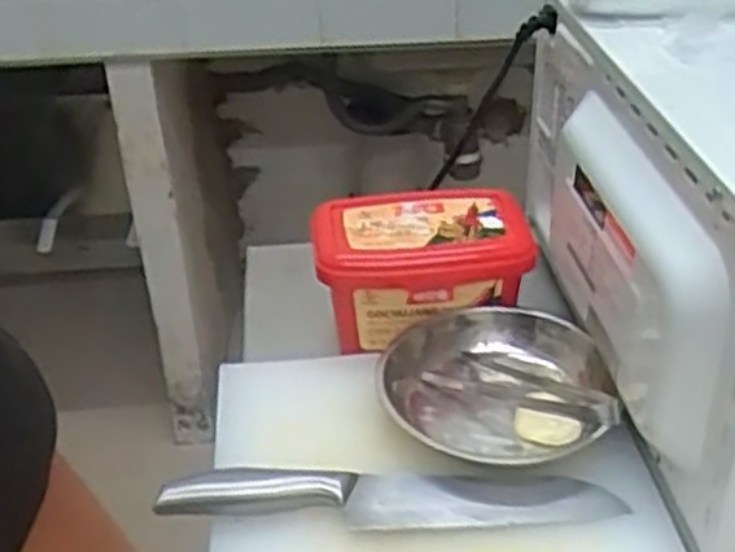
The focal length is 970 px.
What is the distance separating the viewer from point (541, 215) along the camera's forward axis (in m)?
0.815

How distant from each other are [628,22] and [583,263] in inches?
6.72

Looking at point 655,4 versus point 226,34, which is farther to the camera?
point 226,34

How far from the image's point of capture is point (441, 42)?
129.3 centimetres

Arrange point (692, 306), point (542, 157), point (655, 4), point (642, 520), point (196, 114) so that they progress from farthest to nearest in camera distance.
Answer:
point (196, 114), point (542, 157), point (655, 4), point (642, 520), point (692, 306)

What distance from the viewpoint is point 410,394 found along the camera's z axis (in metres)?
0.675

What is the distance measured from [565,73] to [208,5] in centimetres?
72.1

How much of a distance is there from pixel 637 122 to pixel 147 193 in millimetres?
1008

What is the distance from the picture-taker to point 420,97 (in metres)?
1.572

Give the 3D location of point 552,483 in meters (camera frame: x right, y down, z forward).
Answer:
(0.115, 0.129, 0.598)

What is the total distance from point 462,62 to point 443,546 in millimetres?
914

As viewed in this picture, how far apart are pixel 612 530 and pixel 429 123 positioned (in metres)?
1.121

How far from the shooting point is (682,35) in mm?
636

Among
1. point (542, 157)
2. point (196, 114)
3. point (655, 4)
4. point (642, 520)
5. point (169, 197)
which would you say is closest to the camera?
point (642, 520)

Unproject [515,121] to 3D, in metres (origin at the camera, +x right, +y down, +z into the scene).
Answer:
(0.275, -0.288, 1.792)

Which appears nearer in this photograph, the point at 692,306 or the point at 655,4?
the point at 692,306

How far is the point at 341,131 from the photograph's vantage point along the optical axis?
177.7 cm

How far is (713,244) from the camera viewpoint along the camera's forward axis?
0.480 m

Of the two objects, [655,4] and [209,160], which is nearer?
[655,4]

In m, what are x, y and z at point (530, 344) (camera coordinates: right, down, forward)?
(0.116, 0.048, 0.685)

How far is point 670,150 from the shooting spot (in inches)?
20.95

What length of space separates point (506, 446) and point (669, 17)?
0.315m

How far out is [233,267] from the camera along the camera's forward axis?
80.88 inches
